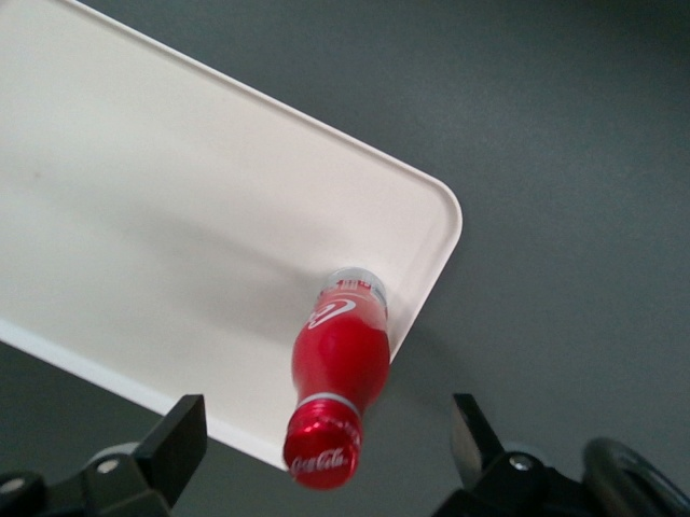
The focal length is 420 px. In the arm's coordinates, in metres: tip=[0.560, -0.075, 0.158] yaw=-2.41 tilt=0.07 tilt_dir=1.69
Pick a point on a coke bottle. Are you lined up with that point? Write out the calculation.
Coke bottle: pixel (341, 355)
Where the gripper would land: (326, 389)
Offset right in the image ≈ 0.004 m
Offset up in the image ≈ 0.002 m
Image right, in the arm's axes = (cos(yaw), sin(yaw)) = (cos(-2.41), sin(-2.41)) = (-0.744, -0.668)
Image up, in the arm's axes = (-sin(yaw), cos(yaw)) = (0.668, -0.744)
Move = offset right × image right + offset up × image up = 0.004 × (-0.744, -0.668) + 0.002 × (0.668, -0.744) = (-0.002, -0.004) m
Target = tip + move = (0.560, -0.075) + (-0.002, -0.004) = (0.558, -0.079) m
Distance to move = √((-0.002)² + (-0.004)²) = 0.004 m
Lined up (within 0.02 m)? 0.004 < 0.02, so yes
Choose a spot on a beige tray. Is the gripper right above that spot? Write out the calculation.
Beige tray: pixel (152, 238)
Where the gripper would land: (326, 389)
Offset right in the image ≈ -0.148 m
Offset up in the image ≈ 0.040 m
Image right, in the arm's axes = (cos(yaw), sin(yaw)) = (cos(-2.41), sin(-2.41)) = (-0.744, -0.668)
Image up, in the arm's axes = (-sin(yaw), cos(yaw)) = (0.668, -0.744)
Move = offset right × image right + offset up × image up = -0.148 × (-0.744, -0.668) + 0.040 × (0.668, -0.744) = (0.137, 0.069) m
Target = tip + move = (0.560, -0.075) + (0.137, 0.069) = (0.697, -0.006) m
Distance to move = √(0.137² + 0.069²) = 0.153 m
Lined up (within 0.02 m)? 0.153 ≥ 0.02, so no
